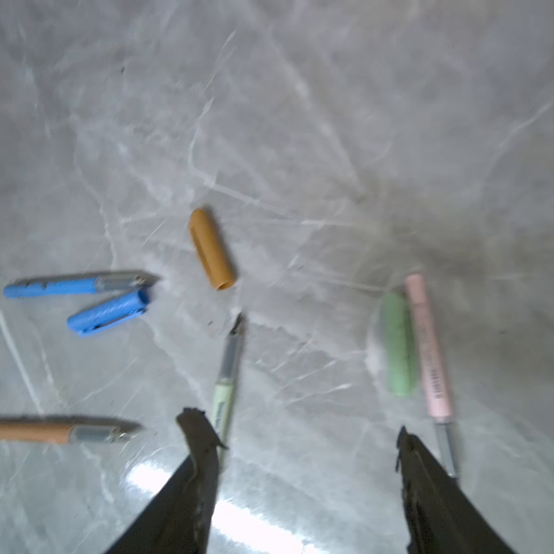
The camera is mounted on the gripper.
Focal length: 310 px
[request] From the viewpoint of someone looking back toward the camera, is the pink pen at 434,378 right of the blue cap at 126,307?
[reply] no
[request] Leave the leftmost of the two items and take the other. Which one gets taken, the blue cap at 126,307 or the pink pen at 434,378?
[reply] the pink pen
